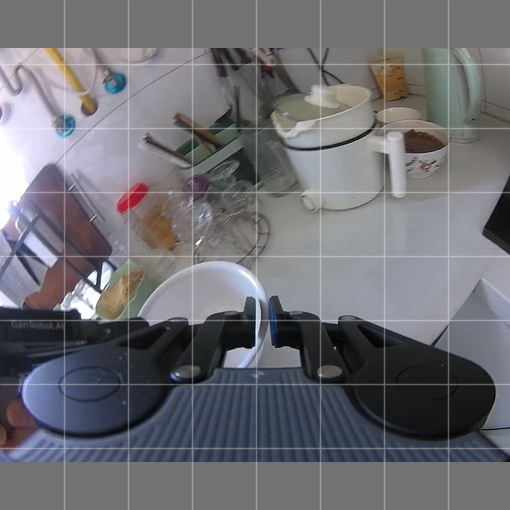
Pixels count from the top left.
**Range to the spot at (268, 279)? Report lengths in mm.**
About 373 mm

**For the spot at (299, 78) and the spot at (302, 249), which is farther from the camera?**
The spot at (299, 78)

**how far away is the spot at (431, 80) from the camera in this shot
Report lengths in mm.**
About 312 mm

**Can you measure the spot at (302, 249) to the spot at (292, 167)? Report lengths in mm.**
About 146 mm

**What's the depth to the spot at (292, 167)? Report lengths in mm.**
About 399 mm

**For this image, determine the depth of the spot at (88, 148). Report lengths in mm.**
About 423 mm

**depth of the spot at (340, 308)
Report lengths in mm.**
About 289 mm

